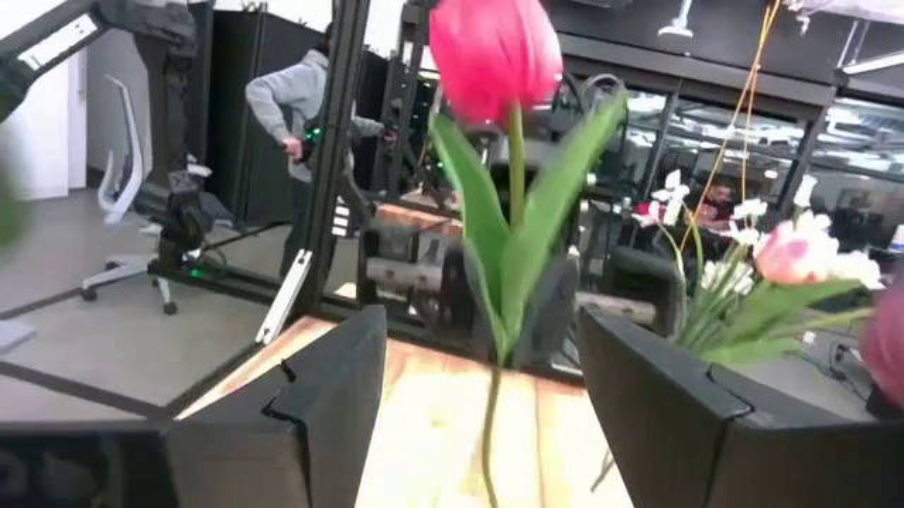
Is the leaf at (557, 185) left or right of the robot hand?
Right
Tell me how far the end effector's fingertips are from the pink tulip at (495, 41). Report lengths in centimeters.
8 cm
How far forward, along the gripper's axis, is the leaf at (557, 185) from the tips of the jaws? Report lengths in centimeters.
6 cm
